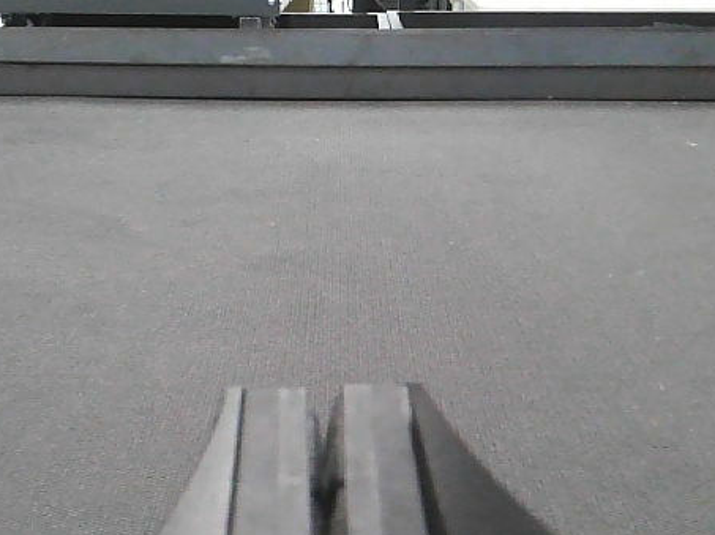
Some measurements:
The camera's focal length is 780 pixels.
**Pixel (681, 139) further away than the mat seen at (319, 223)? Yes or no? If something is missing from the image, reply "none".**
yes

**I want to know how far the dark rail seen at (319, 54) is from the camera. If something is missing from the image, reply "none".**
about 0.895 m

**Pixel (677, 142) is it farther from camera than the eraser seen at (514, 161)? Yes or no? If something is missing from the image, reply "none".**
none

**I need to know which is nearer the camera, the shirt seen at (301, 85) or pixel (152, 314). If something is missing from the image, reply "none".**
none

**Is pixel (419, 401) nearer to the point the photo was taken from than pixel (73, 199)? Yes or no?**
yes

